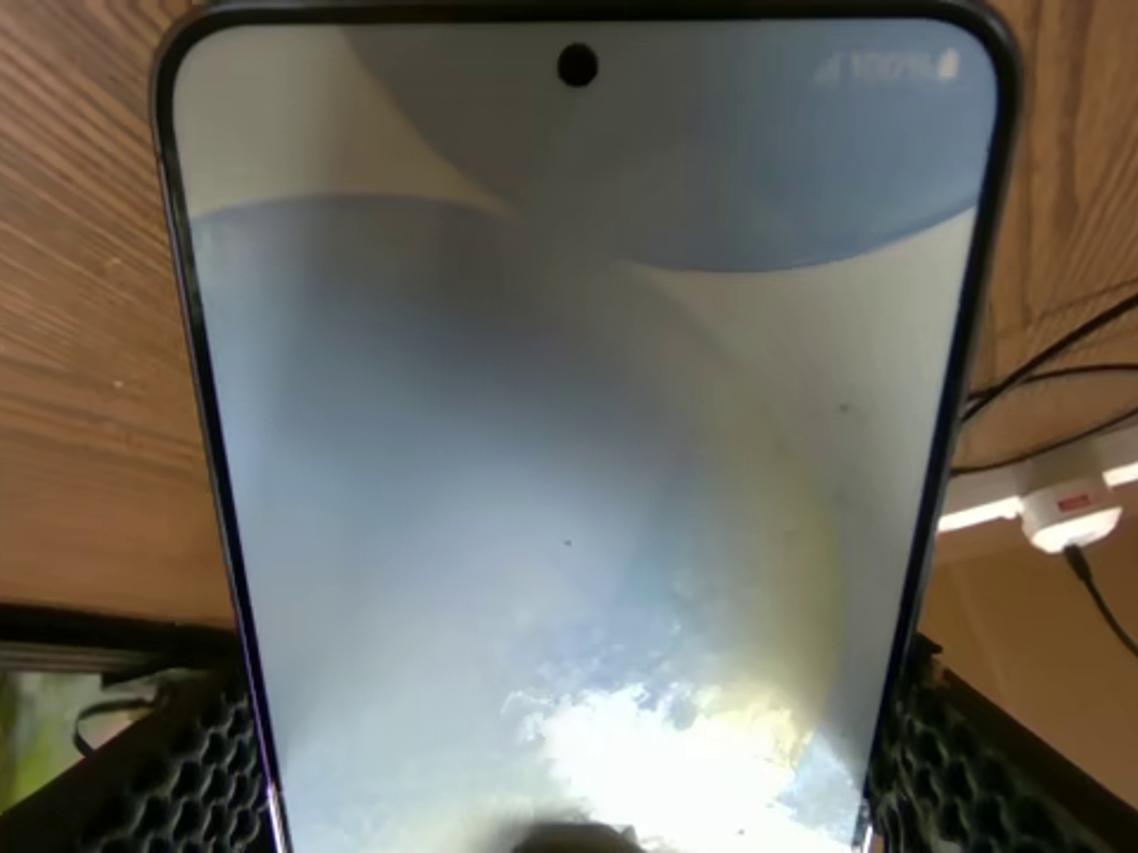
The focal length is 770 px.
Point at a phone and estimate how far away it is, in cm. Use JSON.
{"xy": [584, 235], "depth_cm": 6.8}
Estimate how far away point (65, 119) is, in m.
0.14
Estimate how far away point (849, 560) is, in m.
0.08
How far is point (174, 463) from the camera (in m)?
0.28
